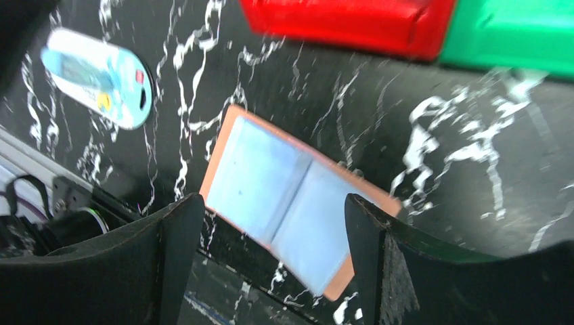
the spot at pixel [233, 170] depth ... 0.264 meters
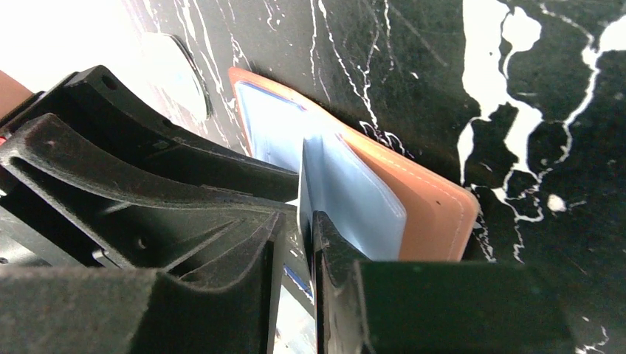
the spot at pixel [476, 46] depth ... 0.078 meters
